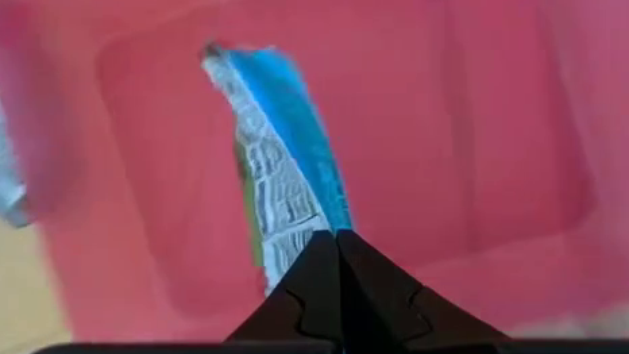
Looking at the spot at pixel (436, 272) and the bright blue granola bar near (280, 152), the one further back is the spot at pixel (436, 272).
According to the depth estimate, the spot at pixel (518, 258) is 24 centimeters from the camera.
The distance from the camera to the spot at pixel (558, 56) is 22 centimeters.
